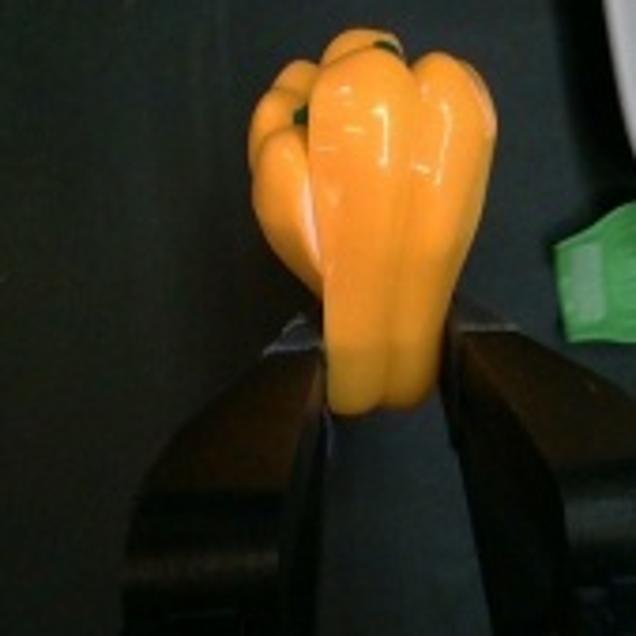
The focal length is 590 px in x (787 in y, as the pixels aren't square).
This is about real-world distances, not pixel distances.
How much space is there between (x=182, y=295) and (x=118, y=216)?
1.11 inches

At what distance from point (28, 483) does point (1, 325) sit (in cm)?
3.9

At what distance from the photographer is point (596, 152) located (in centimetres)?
19.2

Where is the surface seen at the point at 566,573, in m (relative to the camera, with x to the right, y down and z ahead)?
(0.031, 0.024, 0.073)

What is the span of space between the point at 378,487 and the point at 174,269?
8.6cm

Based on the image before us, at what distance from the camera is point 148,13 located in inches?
7.51

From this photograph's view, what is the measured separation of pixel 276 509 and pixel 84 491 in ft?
0.478

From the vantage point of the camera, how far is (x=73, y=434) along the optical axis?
19.9cm

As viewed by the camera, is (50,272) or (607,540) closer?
(607,540)

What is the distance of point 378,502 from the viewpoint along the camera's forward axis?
0.200 meters

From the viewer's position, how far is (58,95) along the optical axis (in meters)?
0.193

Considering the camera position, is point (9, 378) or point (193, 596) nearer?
point (193, 596)

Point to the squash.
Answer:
[374,190]

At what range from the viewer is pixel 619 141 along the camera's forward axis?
0.192m

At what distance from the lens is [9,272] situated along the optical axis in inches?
7.69

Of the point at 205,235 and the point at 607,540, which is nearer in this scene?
the point at 607,540

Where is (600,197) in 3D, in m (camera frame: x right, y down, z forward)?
(0.096, -0.030, 0.193)

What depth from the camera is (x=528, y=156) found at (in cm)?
19.2
